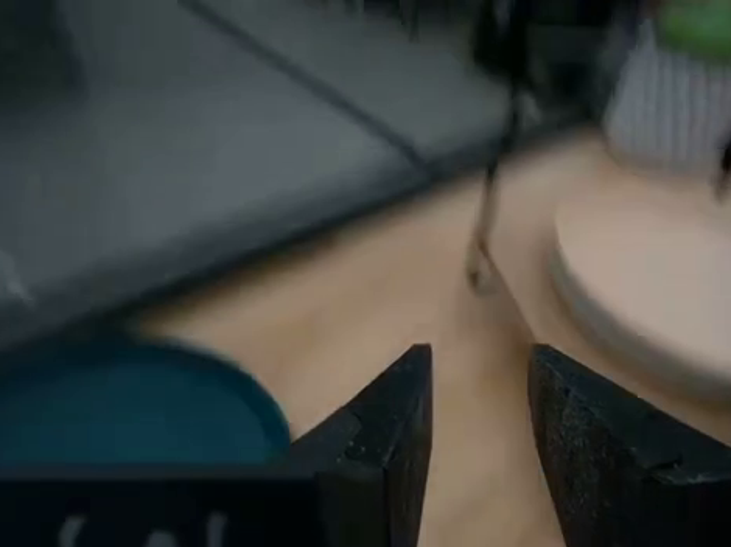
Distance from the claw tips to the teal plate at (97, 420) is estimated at 25 cm.
